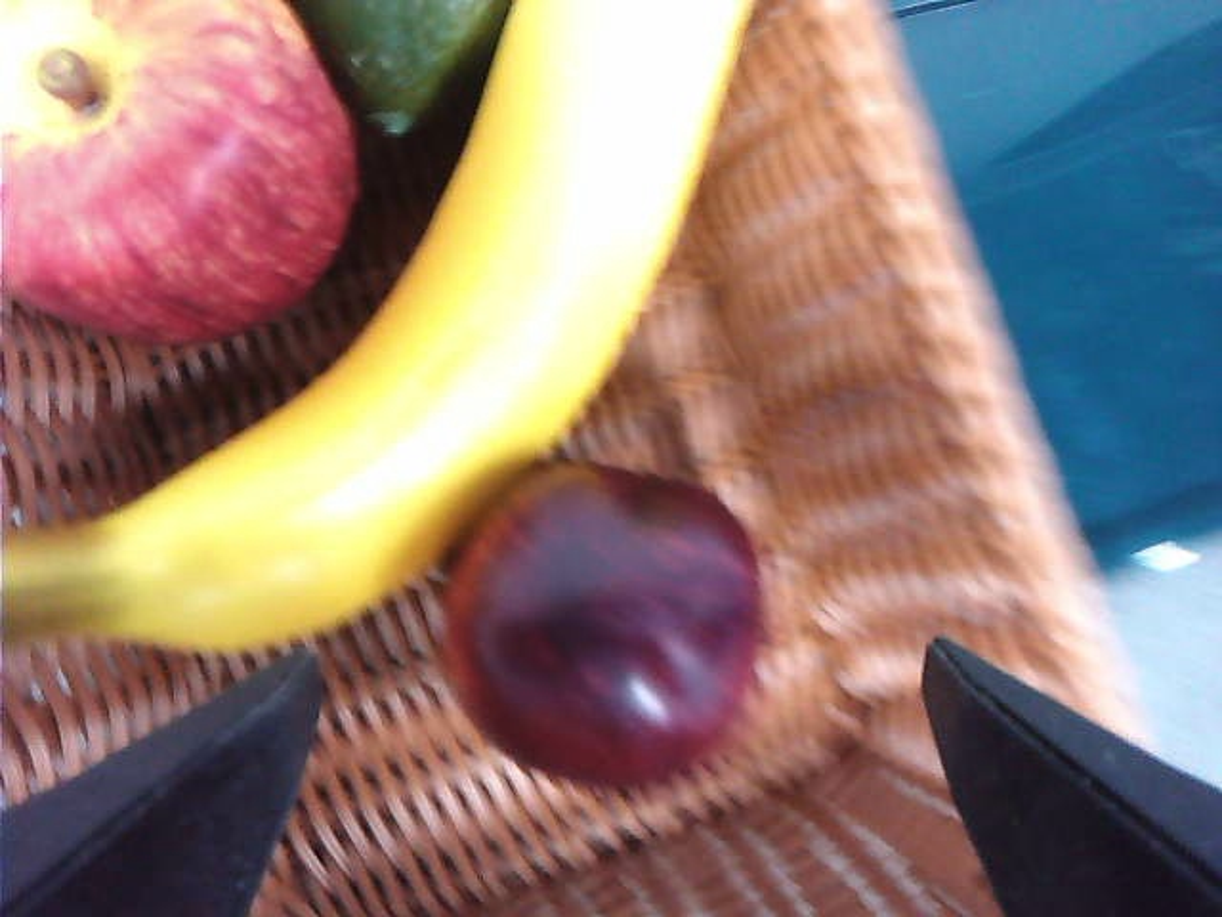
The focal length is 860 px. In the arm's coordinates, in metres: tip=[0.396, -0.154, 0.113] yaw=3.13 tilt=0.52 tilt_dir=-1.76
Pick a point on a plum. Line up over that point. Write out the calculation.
Plum: pixel (602, 623)
Spot straight below the gripper: (623, 661)
Gap right in the picture ≈ -0.003 m
Gap up in the picture ≈ 0.006 m
Picture right, in the arm's axes = (cos(yaw), sin(yaw)) = (cos(3.13), sin(3.13)) = (-1.000, 0.012)
Picture up, in the arm's axes = (-sin(yaw), cos(yaw)) = (-0.012, -1.000)
Move = gap right * picture right + gap up * picture up = -0.003 * (-1.000, 0.012) + 0.006 * (-0.012, -1.000) = (0.003, -0.006) m
Target = tip + move = (0.396, -0.154) + (0.003, -0.006) = (0.399, -0.160) m
Length of the move = sqrt(0.003^2 + (-0.006)^2) = 0.007 m
Lined up to begin with (within 0.02 m)? 0.007 < 0.02, so yes
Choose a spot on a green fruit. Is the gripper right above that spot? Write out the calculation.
Green fruit: pixel (392, 48)
Spot straight below the gripper: (623, 661)
Gap right in the picture ≈ -0.040 m
Gap up in the picture ≈ 0.112 m
Picture right, in the arm's axes = (cos(yaw), sin(yaw)) = (cos(3.13), sin(3.13)) = (-1.000, 0.012)
Picture up, in the arm's axes = (-sin(yaw), cos(yaw)) = (-0.012, -1.000)
Move = gap right * picture right + gap up * picture up = -0.040 * (-1.000, 0.012) + 0.112 * (-0.012, -1.000) = (0.039, -0.112) m
Target = tip + move = (0.396, -0.154) + (0.039, -0.112) = (0.435, -0.266) m
Length of the move = sqrt(0.039^2 + (-0.112)^2) = 0.119 m
Lined up (within 0.02 m)? 0.119 >= 0.02, so no
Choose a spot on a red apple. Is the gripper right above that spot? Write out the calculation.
Red apple: pixel (174, 174)
Spot straight below the gripper: (623, 661)
Gap right in the picture ≈ -0.068 m
Gap up in the picture ≈ 0.074 m
Picture right, in the arm's axes = (cos(yaw), sin(yaw)) = (cos(3.13), sin(3.13)) = (-1.000, 0.012)
Picture up, in the arm's axes = (-sin(yaw), cos(yaw)) = (-0.012, -1.000)
Move = gap right * picture right + gap up * picture up = -0.068 * (-1.000, 0.012) + 0.074 * (-0.012, -1.000) = (0.067, -0.075) m
Target = tip + move = (0.396, -0.154) + (0.067, -0.075) = (0.463, -0.229) m
Length of the move = sqrt(0.067^2 + (-0.075)^2) = 0.101 m
Lined up (within 0.02 m)? 0.101 >= 0.02, so no
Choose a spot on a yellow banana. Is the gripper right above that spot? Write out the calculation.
Yellow banana: pixel (438, 362)
Spot straight below the gripper: (623, 661)
Gap right in the picture ≈ -0.032 m
Gap up in the picture ≈ 0.053 m
Picture right, in the arm's axes = (cos(yaw), sin(yaw)) = (cos(3.13), sin(3.13)) = (-1.000, 0.012)
Picture up, in the arm's axes = (-sin(yaw), cos(yaw)) = (-0.012, -1.000)
Move = gap right * picture right + gap up * picture up = -0.032 * (-1.000, 0.012) + 0.053 * (-0.012, -1.000) = (0.031, -0.053) m
Target = tip + move = (0.396, -0.154) + (0.031, -0.053) = (0.427, -0.207) m
Length of the move = sqrt(0.031^2 + (-0.053)^2) = 0.061 m
Lined up (within 0.02 m)? 0.061 >= 0.02, so no
